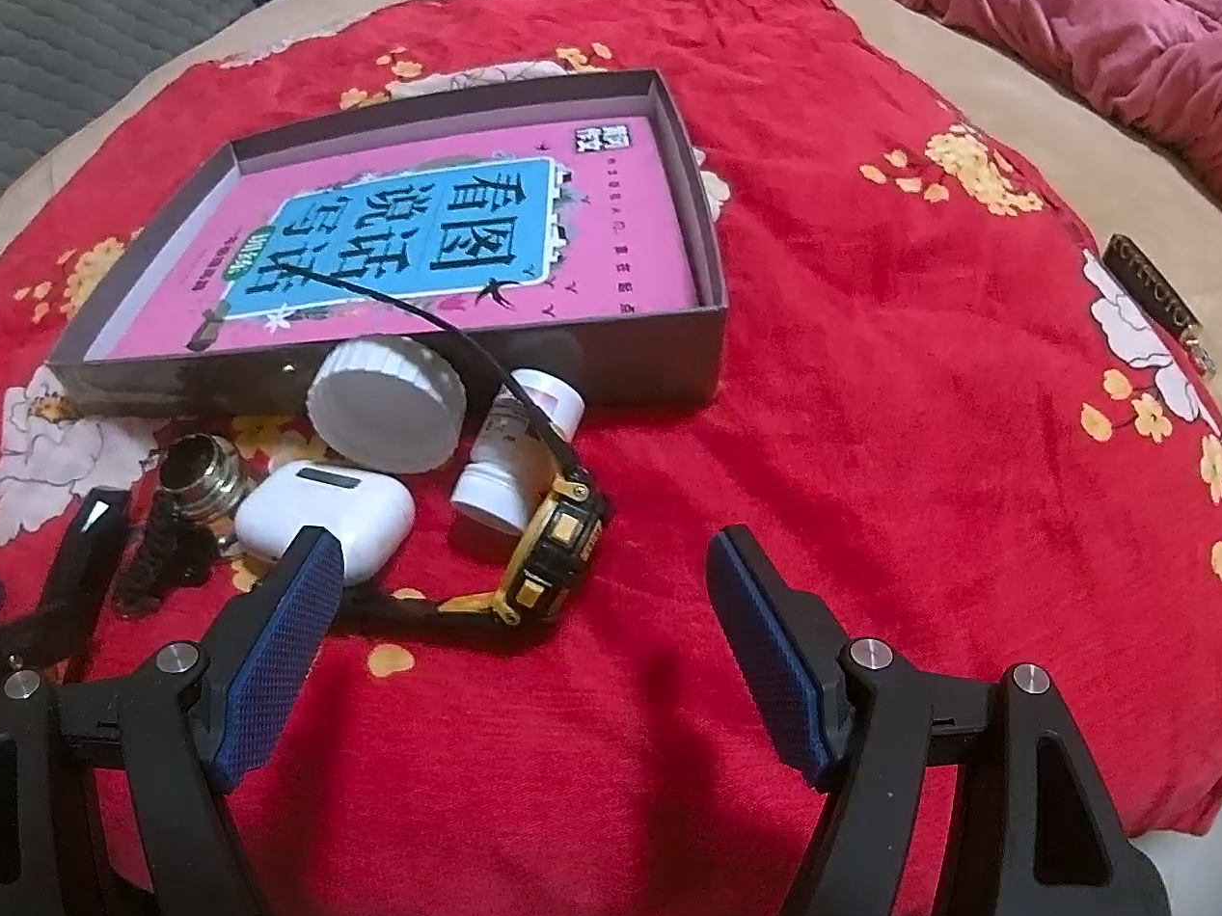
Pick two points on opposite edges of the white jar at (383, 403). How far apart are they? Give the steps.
Physical span ≈ 5.0 cm
Endpoints: (309, 387), (463, 420)
Span in the image = √((463 − 309)² + (420 − 387)²) = 157 px
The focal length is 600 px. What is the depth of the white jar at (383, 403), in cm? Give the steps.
Distance = focal length × physical span ÷ span in the image = 600 × 5.0 ÷ 157 = 19.1 cm
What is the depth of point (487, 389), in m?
0.20
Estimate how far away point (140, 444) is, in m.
0.23
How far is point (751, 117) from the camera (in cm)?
32.9
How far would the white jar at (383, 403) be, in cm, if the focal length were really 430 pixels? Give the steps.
Distance = focal length × physical span ÷ span in the image = 430 × 5.0 ÷ 157 = 13.7 cm
